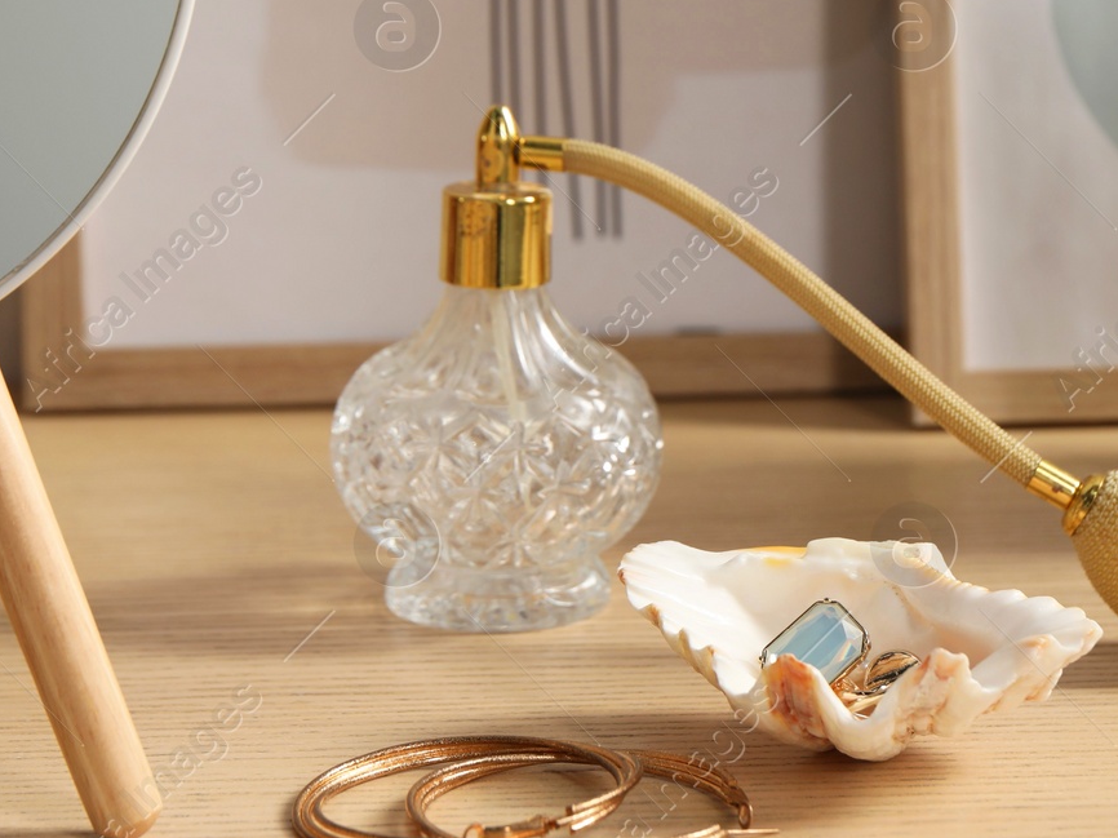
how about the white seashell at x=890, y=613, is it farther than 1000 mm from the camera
no

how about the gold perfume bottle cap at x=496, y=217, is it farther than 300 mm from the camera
yes

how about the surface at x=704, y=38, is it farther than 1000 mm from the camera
no

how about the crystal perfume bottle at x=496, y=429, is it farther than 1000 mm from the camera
no

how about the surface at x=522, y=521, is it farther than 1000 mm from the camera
no

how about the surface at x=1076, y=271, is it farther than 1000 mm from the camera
no

